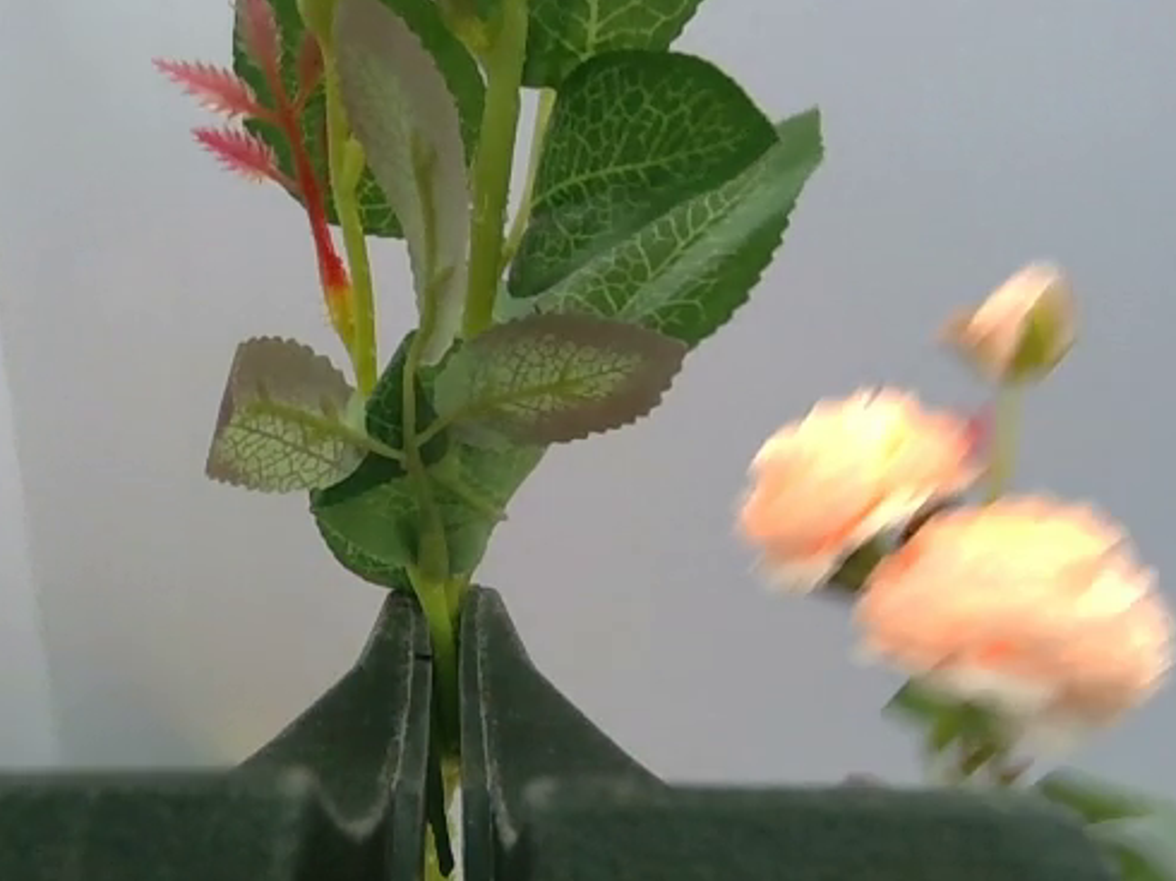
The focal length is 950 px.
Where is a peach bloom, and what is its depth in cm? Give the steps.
Position in the image: (850, 471)
Edges: (812, 413), (887, 530)
Apparent span = sqrt((887 - 812)**2 + (530 - 413)**2) = 139 px
Actual span ~ 4.4 cm
Depth = focal length * actual span / apparent span = 950 * 4.4 / 139 = 30.1 cm
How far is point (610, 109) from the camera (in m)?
0.112
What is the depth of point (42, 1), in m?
0.740
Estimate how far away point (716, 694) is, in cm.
66.9
